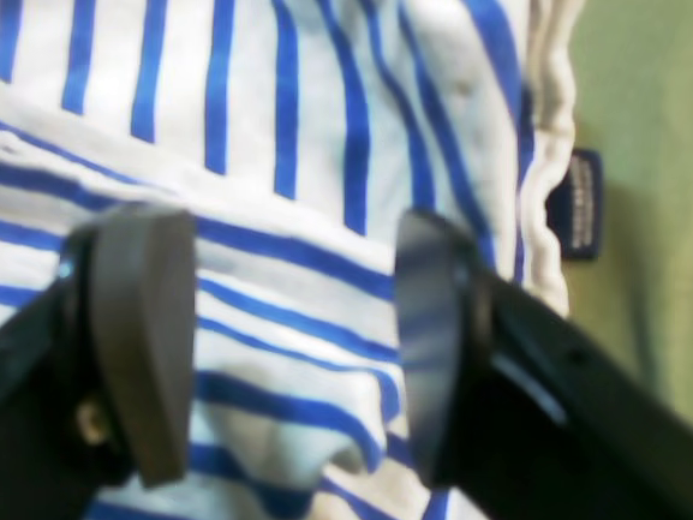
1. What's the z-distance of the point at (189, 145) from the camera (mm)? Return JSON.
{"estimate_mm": 173}
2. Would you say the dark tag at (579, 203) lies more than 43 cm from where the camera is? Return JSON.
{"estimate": false}
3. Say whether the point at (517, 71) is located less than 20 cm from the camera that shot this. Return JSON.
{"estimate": true}
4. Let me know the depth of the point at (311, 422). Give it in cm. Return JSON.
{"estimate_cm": 12.7}
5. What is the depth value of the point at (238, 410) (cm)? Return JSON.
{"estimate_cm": 13.3}
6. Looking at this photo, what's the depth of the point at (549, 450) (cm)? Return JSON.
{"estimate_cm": 7.6}
